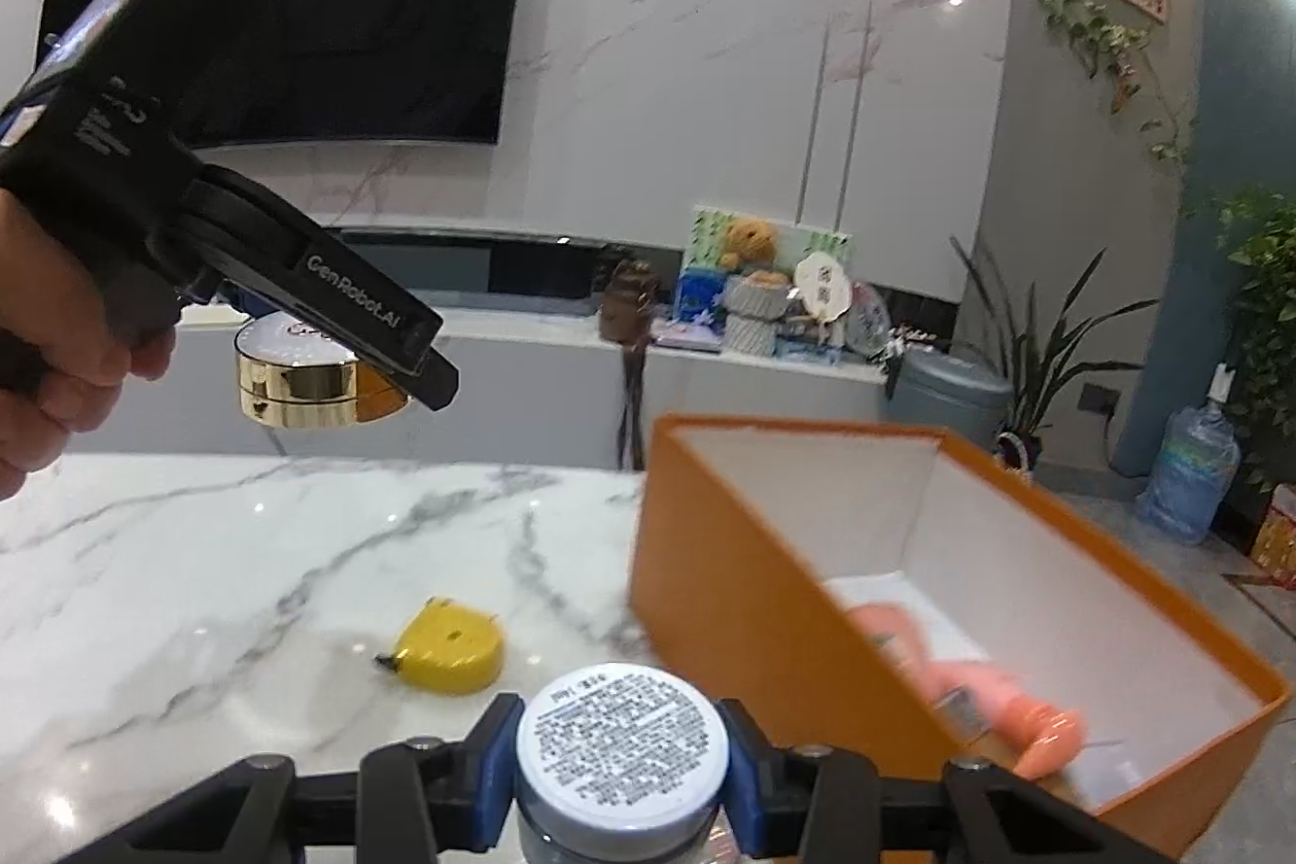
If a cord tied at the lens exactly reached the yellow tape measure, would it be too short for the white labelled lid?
no
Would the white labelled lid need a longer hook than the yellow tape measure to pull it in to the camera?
no
